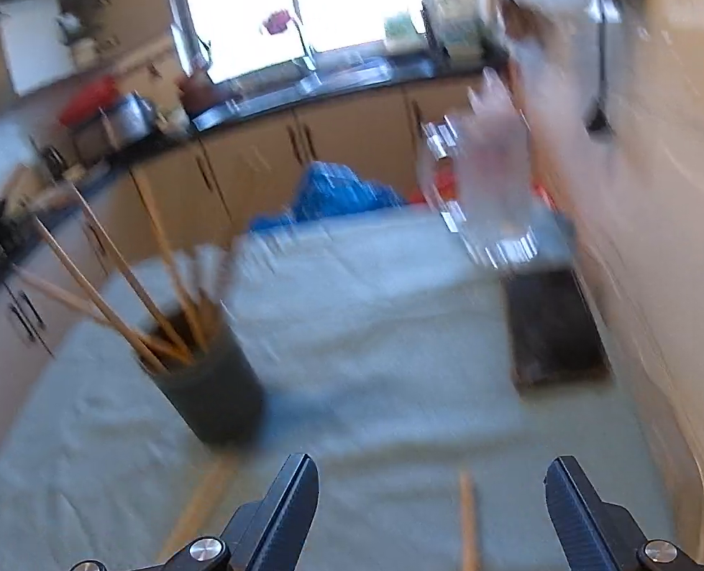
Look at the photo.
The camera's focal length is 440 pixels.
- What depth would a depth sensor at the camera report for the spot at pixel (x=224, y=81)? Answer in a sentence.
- The distance between the lens and the spot at pixel (x=224, y=81) is 70.2 inches.
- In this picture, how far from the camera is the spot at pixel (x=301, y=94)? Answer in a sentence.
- As far as I can tell, the spot at pixel (x=301, y=94) is 56.1 inches from the camera.
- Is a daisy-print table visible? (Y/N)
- N
